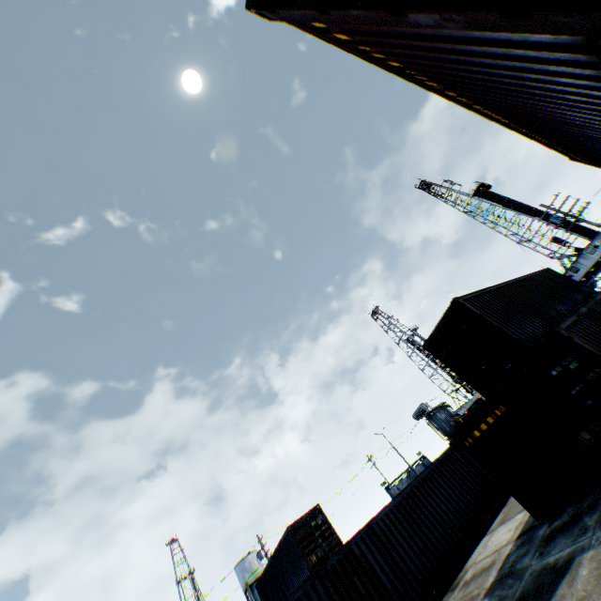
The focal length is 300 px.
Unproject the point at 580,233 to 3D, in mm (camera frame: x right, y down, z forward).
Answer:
(37342, -8944, 40031)

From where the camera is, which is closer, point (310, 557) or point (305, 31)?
point (305, 31)

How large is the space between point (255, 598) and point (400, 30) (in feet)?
205

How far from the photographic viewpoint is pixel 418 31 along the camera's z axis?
2148mm

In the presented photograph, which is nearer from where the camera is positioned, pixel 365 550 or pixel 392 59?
pixel 392 59

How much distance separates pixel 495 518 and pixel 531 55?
55.7ft

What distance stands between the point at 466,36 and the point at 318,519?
77.0 ft

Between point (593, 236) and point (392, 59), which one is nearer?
point (392, 59)

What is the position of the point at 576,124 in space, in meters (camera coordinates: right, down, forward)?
(3.54, -2.26, 3.86)

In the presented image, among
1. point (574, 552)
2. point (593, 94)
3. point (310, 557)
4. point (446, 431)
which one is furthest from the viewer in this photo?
point (446, 431)

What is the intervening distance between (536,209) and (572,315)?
47028mm

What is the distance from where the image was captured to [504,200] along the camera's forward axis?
46.2 m

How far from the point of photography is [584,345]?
761 centimetres

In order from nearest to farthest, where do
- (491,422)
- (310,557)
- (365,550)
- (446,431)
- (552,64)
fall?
1. (552,64)
2. (491,422)
3. (365,550)
4. (310,557)
5. (446,431)

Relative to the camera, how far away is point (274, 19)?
111 inches

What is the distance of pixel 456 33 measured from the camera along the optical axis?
1.96 m

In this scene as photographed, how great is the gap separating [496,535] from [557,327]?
8403 millimetres

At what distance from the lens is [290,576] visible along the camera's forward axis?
63.7 ft

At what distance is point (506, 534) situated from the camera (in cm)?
1019

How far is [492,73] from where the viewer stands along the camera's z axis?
2746mm

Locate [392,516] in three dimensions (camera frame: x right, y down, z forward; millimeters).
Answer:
(3654, 8638, 11992)

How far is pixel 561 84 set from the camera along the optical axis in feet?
7.91

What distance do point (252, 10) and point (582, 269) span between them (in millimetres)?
48644
